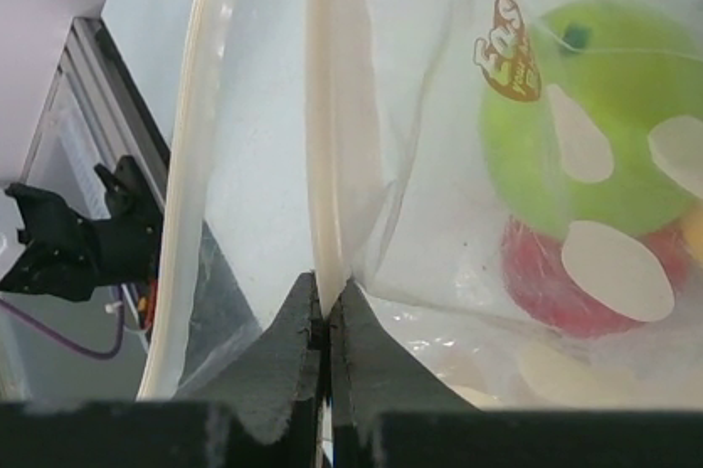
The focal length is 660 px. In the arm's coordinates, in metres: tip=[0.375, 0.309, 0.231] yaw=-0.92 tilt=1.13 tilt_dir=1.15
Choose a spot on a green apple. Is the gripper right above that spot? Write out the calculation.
Green apple: pixel (623, 71)
Spot straight below the gripper: (654, 256)
Error right in the image ≈ -0.013 m
Error up in the image ≈ 0.084 m
Image right, in the arm's axes = (cos(yaw), sin(yaw)) = (cos(-0.92), sin(-0.92)) = (0.606, -0.796)
Image up, in the arm's axes = (-sin(yaw), cos(yaw)) = (0.796, 0.606)
Move = error right * image right + error up * image up = -0.013 * (0.606, -0.796) + 0.084 * (0.796, 0.606) = (0.059, 0.061) m
New position = tip + move = (0.375, 0.309) + (0.059, 0.061) = (0.434, 0.370) m
Length of the move = sqrt(0.059^2 + 0.061^2) = 0.085 m
Lined up (within 0.02 m)? 0.085 >= 0.02, so no
